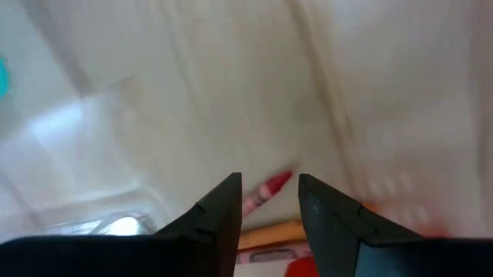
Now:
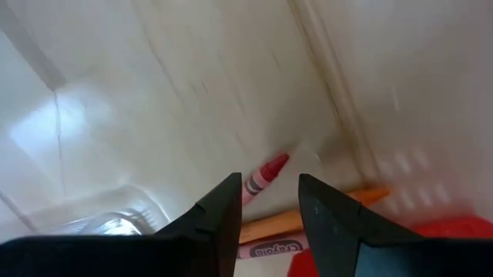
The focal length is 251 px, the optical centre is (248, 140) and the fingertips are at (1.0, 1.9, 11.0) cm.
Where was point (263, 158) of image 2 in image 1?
[268, 173]
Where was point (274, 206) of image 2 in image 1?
[274, 217]
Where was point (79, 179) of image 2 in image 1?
[94, 179]
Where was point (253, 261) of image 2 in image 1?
[252, 267]
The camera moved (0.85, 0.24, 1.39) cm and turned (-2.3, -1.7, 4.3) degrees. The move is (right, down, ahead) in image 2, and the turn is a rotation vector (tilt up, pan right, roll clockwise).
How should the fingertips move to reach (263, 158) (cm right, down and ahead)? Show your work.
In image 1: (268, 173)
Lens distortion: small
Without the rotation = (268, 173) rotated by (2.3, 1.7, -4.3) degrees = (277, 161)
Shift in x = 277 − 263 = 14 px
Pixels from centre = 277 − 248 = 29 px
Depth = (focal length × move right − pixels from centre × move ahead) / shift = (251 × 0.85 − 29 × 1.39) / 14 = (213.35 − 40.31) / 14 = 173.04 / 14 = 12.4 cm
Right of the camera = (x − centre x) × depth / focal length = (263 − 248) × 12.4 / 251 = 0.7 cm
Down from the camera = (y − centre y) × depth / focal length = (158 − 140) × 12.4 / 251 = 0.9 cm
Offset = (right, down, depth) − fingertips = (0.7, 0.9, 12.4) − (1.0, 1.9, 11.0) = (-0.3, -1.0, 1.4) cm
Between the fingers? no
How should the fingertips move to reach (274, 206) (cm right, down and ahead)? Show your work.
In image 1: (274, 217)
Lens distortion: small
Without the rotation = (274, 217) rotated by (2.3, 1.7, -4.3) degrees = (287, 204)
Shift in x = 287 − 274 = 13 px
Pixels from centre = 287 − 248 = 39 px
Depth = (focal length × move right − pixels from centre × move ahead) / shift = (251 × 0.85 − 39 × 1.39) / 13 = (213.35 − 54.21) / 13 = 159.14 / 13 = 12.2 cm
Right of the camera = (x − centre x) × depth / focal length = (274 − 248) × 12.2 / 251 = 1.3 cm
Down from the camera = (y − centre y) × depth / focal length = (206 − 140) × 12.2 / 251 = 3.2 cm
Offset = (right, down, depth) − fingertips = (1.3, 3.2, 12.2) − (1.0, 1.9, 11.0) = (0.3, 1.3, 1.2) cm
Between the fingers? maybe
